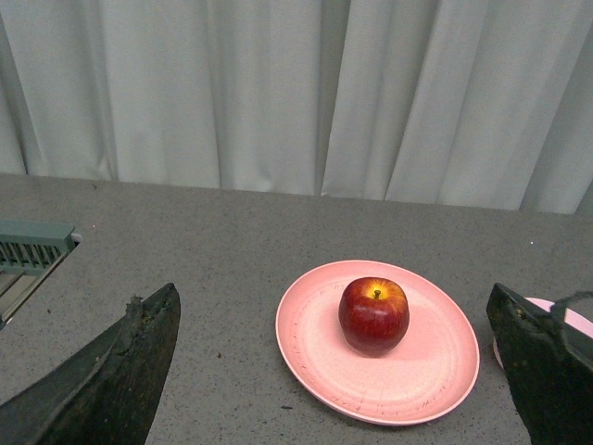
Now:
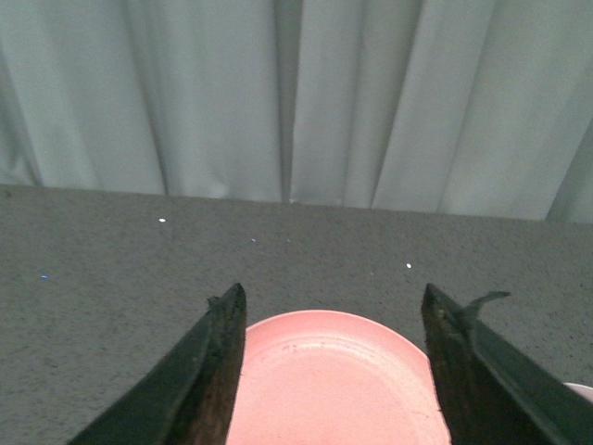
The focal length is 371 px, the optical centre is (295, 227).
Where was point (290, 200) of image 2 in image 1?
[321, 193]
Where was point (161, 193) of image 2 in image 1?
[217, 187]
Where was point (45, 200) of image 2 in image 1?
[126, 191]
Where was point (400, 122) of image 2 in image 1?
[409, 132]
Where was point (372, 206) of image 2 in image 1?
[385, 198]
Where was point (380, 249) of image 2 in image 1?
[394, 228]
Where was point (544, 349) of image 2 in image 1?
[517, 291]
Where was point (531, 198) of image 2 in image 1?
[507, 192]
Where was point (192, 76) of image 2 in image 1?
[253, 96]
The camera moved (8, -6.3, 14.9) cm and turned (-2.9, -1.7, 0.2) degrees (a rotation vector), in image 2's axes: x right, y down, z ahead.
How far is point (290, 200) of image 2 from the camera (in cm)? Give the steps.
Match in image 1: (321, 193)
Lens distortion: small
Without the rotation = (321, 193) rotated by (2.9, 1.7, -0.2) degrees = (332, 174)
Parallax in x = 332 - 290 = 42 px
Pixels from centre = 332 - 295 = 37 px
Depth = (focal length * move right - pixels from centre * move ahead) / parallax = (371 * 8 - 37 * 14.9) / 42 = (2968 - 551.3) / 42 = 2416.7 / 42 = 57.5 cm
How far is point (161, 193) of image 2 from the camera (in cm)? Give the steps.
Match in image 1: (217, 187)
Lens distortion: small
Without the rotation = (217, 187) rotated by (2.9, 1.7, -0.2) degrees = (228, 168)
Parallax in x = 228 - 161 = 67 px
Pixels from centre = 228 - 295 = -67 px
Depth = (focal length * move right - pixels from centre * move ahead) / parallax = (371 * 8 - (-67) * 14.9) / 67 = (2968 - (-998.3)) / 67 = 3966.3 / 67 = 59.2 cm
